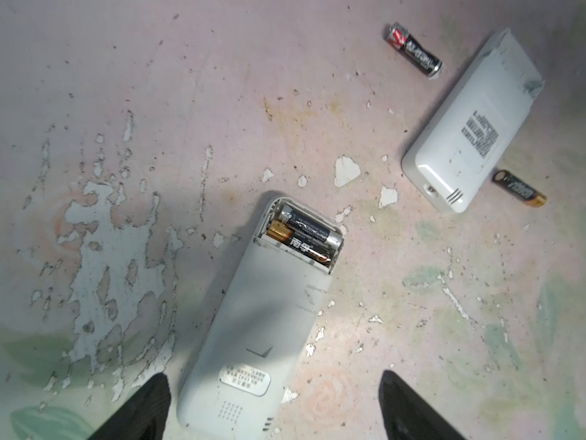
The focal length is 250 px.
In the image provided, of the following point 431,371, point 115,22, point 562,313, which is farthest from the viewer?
point 562,313

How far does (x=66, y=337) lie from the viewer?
11.8cm

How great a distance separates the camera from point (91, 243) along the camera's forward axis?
0.125 meters

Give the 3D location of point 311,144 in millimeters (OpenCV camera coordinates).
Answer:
(11, -45, 167)

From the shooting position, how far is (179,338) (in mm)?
135

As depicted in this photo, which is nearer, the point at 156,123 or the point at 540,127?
the point at 156,123

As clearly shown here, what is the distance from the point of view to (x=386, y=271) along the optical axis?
17.8 cm

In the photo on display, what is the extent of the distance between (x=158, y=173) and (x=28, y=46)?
8.7cm

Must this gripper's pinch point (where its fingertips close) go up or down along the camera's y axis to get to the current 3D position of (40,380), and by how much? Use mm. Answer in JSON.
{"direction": "down", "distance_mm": 21}

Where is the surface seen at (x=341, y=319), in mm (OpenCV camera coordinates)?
(32, 64, 166)

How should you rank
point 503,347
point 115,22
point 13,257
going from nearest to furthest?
point 13,257 → point 115,22 → point 503,347

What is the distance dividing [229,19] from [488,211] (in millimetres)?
225

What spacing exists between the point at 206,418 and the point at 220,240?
0.091 m

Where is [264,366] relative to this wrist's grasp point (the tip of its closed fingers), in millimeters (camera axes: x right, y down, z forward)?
(-7, 20, 44)

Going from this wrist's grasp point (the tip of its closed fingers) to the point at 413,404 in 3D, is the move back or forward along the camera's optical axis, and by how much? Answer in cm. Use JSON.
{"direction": "back", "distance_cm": 1.7}

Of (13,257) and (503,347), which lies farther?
(503,347)

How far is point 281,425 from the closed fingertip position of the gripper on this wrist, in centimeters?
8.9

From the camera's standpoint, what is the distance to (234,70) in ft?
0.512

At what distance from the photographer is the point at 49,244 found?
120 mm

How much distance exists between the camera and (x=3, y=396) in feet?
0.352

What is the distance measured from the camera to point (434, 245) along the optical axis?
0.627 ft

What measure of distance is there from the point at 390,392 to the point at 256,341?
0.075m

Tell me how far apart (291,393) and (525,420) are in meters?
0.204

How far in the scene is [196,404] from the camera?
12.1 centimetres

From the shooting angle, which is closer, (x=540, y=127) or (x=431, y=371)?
(x=431, y=371)

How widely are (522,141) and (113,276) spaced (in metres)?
0.311

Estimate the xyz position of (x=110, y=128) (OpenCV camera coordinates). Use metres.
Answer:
(-0.103, -0.047, 0.133)
